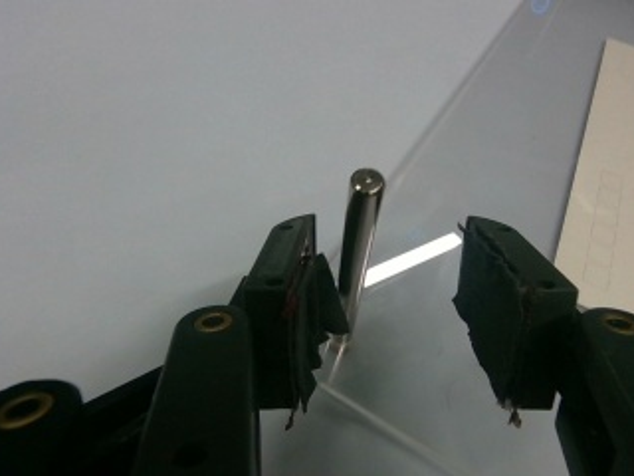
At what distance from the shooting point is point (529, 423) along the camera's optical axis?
115 mm

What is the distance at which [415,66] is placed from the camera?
0.21m

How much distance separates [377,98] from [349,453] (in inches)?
5.73

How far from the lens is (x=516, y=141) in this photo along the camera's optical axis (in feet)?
0.59

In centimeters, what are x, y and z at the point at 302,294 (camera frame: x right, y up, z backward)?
(-0.3, -1.1, -8.2)

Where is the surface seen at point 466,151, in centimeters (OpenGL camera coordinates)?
(6.3, 3.6, -17.5)

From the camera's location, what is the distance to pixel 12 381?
0.12 meters

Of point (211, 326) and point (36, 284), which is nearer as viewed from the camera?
point (211, 326)

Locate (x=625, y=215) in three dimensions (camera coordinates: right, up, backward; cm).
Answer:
(12.1, 0.9, -16.0)

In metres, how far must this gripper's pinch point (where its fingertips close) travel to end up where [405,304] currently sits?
0.03

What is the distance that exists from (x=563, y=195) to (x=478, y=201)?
0.04 metres

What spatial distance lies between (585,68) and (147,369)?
245 mm

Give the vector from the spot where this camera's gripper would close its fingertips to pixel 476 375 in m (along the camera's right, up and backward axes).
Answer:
(0.028, -0.038, -0.012)

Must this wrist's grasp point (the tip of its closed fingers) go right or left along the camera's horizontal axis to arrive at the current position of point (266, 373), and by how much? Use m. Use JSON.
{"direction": "left", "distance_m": 0.028}

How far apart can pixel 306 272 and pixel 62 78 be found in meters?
0.17

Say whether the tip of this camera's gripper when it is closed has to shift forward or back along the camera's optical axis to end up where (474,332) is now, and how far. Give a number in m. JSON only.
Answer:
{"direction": "back", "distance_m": 0.020}

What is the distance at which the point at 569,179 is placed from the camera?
17.0 centimetres

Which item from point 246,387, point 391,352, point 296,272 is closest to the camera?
point 246,387

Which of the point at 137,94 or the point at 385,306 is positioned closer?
the point at 385,306

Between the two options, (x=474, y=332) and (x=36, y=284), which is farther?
(x=36, y=284)

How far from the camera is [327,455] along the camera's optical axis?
11.0 centimetres

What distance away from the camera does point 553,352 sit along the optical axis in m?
0.07

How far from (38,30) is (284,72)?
0.379ft

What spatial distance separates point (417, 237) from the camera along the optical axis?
15.0 centimetres

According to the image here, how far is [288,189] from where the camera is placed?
6.29 inches

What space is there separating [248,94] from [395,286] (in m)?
0.11

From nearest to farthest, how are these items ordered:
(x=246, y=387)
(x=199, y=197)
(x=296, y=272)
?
1. (x=246, y=387)
2. (x=296, y=272)
3. (x=199, y=197)
